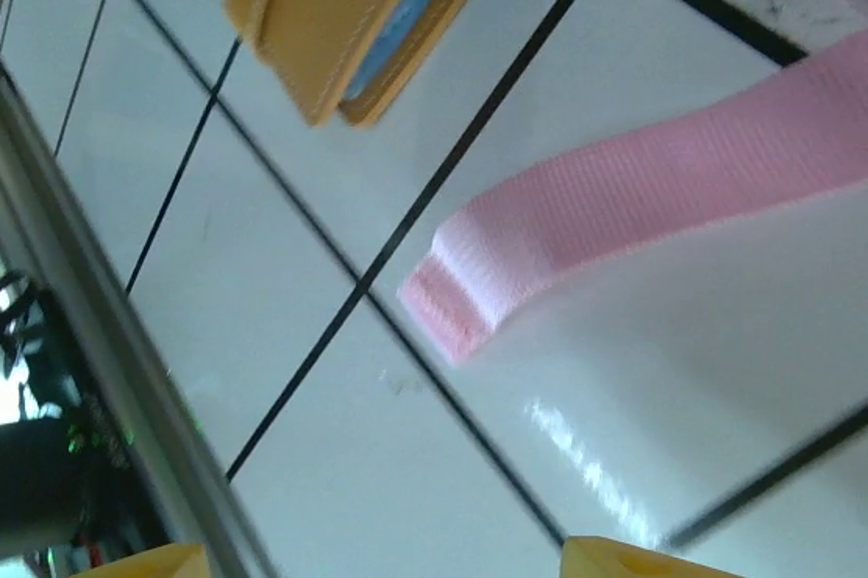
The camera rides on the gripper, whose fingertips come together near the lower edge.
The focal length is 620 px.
- How far away from the viewer does the pink strap at [603, 221] sit, in centimeters? Roughly is fine.
= 13
- Sideways move to line up with the pink strap at [603, 221], please. Measure in centimeters. Roughly is fine. Use signs: + is right.
= 5
- What up/down adjustment of the end effector, in its own frame, centers it on the pink strap at [603, 221], in centimeters? Roughly is fine. Use signs: + is up.
= 4
